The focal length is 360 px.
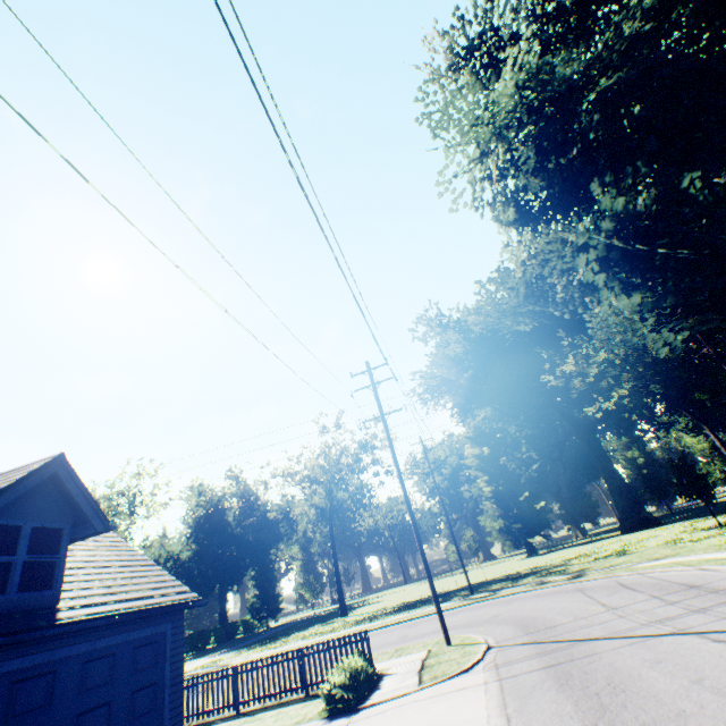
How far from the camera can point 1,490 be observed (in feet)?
24.1

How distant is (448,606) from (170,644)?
58.8ft

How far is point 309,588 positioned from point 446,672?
236 ft

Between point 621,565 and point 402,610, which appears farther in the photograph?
point 402,610

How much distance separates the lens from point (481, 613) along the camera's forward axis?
17.7 metres

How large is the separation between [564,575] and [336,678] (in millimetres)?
18045

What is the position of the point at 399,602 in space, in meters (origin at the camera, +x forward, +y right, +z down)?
(35.97, 3.65, 23.77)

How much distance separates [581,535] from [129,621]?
7483 cm

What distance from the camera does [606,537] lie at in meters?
46.9

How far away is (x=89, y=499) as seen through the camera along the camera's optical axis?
29.8 ft

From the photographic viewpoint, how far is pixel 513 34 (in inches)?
822

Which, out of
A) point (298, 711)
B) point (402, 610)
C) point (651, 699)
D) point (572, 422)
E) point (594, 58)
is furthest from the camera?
point (572, 422)

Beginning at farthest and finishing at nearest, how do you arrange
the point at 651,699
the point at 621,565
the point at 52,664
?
the point at 621,565
the point at 52,664
the point at 651,699

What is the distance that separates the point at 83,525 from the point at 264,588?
6490 cm

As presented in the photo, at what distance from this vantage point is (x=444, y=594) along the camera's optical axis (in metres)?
31.4

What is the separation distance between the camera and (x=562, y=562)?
31.3m

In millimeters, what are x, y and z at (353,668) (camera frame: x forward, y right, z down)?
(10500, -279, 8843)

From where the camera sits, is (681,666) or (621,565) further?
(621,565)

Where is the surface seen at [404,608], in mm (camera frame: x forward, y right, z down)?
(29938, 3415, 20255)

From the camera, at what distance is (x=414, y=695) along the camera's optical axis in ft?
28.9

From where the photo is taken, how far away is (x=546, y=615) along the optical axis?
44.0 ft

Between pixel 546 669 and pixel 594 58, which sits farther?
pixel 594 58

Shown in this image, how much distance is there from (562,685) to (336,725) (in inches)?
205
